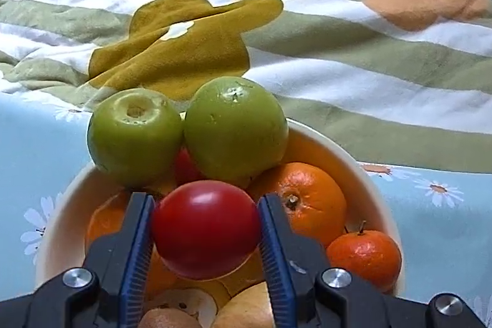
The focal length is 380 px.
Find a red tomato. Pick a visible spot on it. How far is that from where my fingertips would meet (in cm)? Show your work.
Where the fingertips would meet: at (206, 215), depth ≈ 12.9 cm
Red tomato: at (205, 229), depth ≈ 10.6 cm
Ahead = object depth - fingertip depth = 10.6 - 12.9 = -2.3 cm
Right of the fingertips ≈ 0.0 cm
Down from the fingertips ≈ -0.2 cm
Total distance = √(ahead² + right² + down²) = √((-2.3)² + 0.0² + (-0.2)²) = 2.3 cm
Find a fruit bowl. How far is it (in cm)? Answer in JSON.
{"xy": [365, 186], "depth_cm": 19.0}
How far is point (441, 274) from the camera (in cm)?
18.3
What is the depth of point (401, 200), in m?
0.216
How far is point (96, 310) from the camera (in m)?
0.069
